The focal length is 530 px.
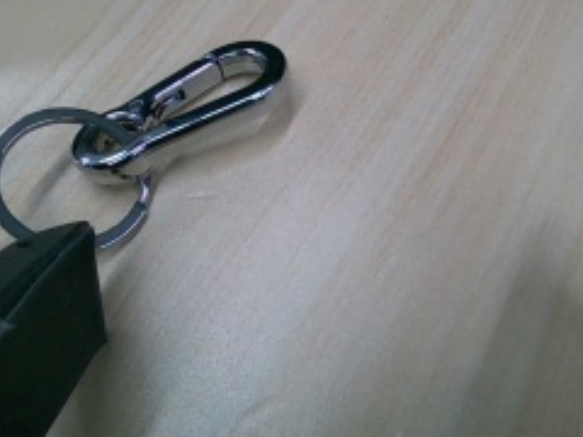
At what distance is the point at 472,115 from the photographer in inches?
4.64

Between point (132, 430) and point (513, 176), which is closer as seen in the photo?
point (132, 430)

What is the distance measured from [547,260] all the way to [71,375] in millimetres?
87

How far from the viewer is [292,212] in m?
0.108

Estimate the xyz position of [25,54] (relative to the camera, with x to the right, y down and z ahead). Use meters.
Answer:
(-0.064, -0.039, 0.127)

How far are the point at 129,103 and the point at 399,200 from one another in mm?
61

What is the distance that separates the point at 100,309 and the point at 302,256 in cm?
3.8

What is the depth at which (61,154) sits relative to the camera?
0.376 ft

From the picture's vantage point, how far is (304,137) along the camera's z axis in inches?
4.56

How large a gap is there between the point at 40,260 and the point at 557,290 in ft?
0.295

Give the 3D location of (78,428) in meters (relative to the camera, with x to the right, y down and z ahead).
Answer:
(-0.036, 0.036, 0.091)

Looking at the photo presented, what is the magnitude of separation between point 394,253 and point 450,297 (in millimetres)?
13

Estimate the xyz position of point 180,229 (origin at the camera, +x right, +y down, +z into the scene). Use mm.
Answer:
(-22, 2, 107)

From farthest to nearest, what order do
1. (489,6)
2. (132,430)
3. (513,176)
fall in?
(489,6), (513,176), (132,430)

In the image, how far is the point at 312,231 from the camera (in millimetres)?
106

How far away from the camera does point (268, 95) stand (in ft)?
0.357

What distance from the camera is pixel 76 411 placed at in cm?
9.2

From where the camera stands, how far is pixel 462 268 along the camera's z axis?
0.102 metres

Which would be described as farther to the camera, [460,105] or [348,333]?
[460,105]

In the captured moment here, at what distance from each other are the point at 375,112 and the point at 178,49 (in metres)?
0.050

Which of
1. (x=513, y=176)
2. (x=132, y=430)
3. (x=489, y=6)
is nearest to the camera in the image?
(x=132, y=430)

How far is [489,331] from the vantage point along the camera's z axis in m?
0.097

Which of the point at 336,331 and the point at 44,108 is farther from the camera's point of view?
the point at 44,108
